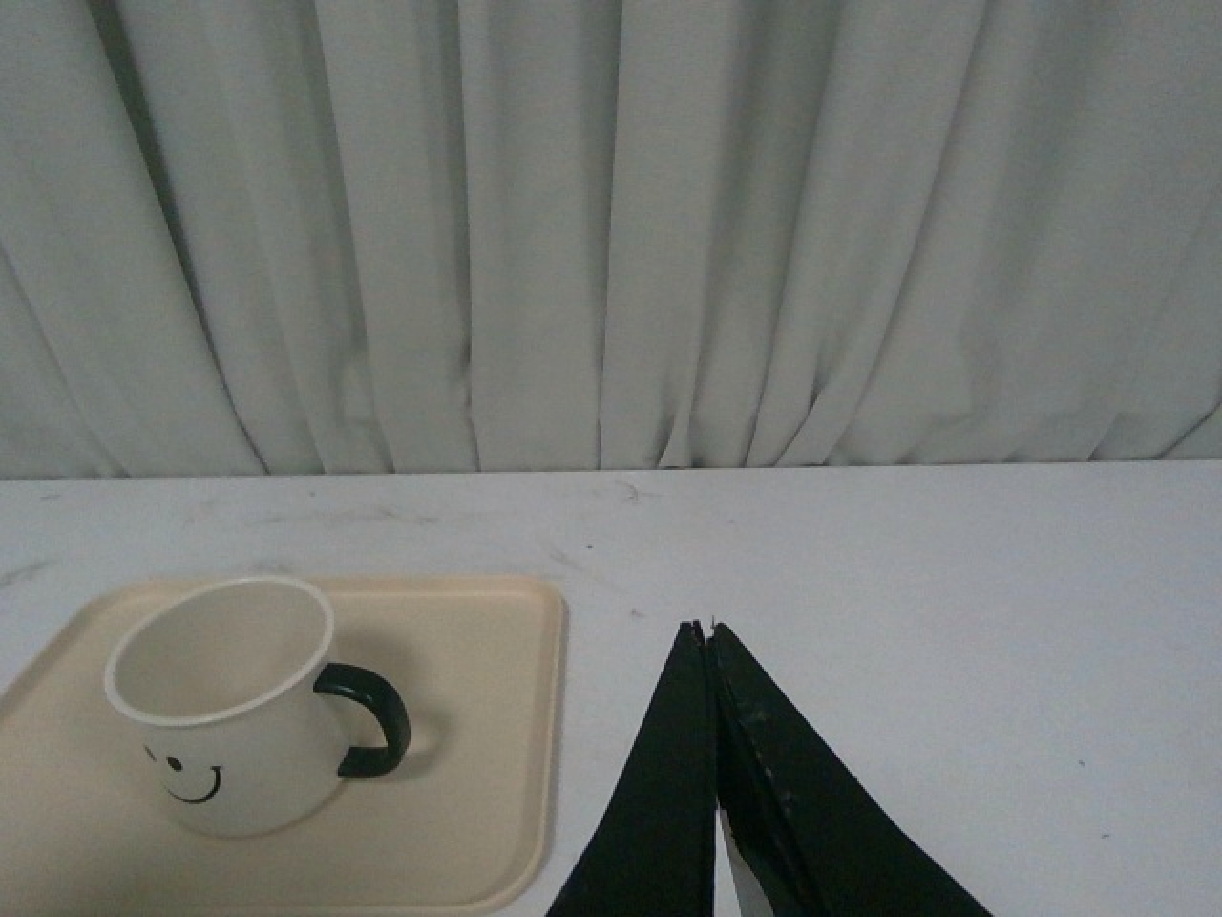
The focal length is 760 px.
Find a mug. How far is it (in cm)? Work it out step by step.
Pixel: (222, 679)
Opposite edges: (196, 591), (310, 810)
Span in pixels = sqrt((310 - 196)**2 + (810 - 591)**2) = 247 px
True span ~ 11.5 cm
Distance from the camera = focal length * true span / span in pixels = 760 * 11.5 / 247 = 35.4 cm
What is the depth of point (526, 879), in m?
0.321
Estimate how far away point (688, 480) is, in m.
0.623
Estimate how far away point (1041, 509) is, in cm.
58.3
